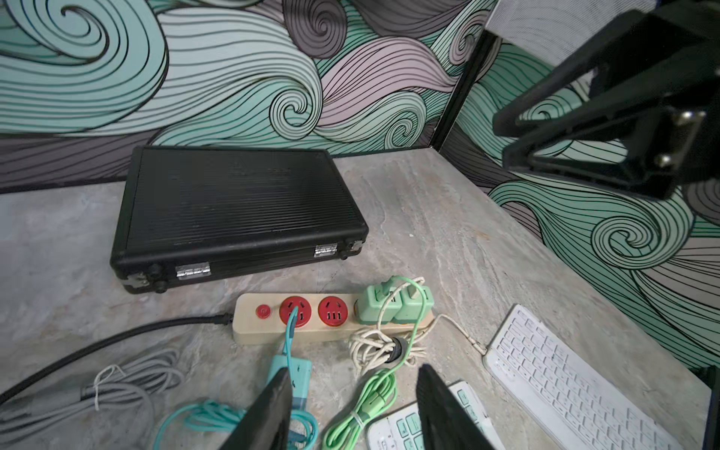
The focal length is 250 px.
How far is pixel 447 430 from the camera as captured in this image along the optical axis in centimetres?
6.4

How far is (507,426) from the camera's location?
0.986 ft

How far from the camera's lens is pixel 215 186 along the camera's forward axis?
0.345 metres

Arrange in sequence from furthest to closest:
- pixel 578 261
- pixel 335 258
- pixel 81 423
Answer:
pixel 578 261 > pixel 335 258 > pixel 81 423

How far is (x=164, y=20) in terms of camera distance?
1.111 feet

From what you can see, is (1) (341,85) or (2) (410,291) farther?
(1) (341,85)

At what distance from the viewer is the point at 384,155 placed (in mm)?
662

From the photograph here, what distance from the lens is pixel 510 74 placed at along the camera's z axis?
24.57 inches

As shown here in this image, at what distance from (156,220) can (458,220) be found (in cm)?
52.8

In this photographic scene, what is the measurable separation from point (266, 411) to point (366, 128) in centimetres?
65.1

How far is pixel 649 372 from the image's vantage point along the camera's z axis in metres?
0.415

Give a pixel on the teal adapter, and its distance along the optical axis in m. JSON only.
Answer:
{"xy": [302, 380], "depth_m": 0.250}

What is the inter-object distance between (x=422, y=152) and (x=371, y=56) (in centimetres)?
28.6

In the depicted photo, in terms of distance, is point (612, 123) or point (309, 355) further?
point (309, 355)

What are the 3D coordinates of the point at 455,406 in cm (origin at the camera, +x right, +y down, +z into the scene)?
(2.8, 4.7, 7.2)

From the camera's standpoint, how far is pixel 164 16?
335mm

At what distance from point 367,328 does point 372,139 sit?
20.34 inches

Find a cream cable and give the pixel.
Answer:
(463, 333)

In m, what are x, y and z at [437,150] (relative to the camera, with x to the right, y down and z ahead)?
(0.271, -0.241, 0.828)
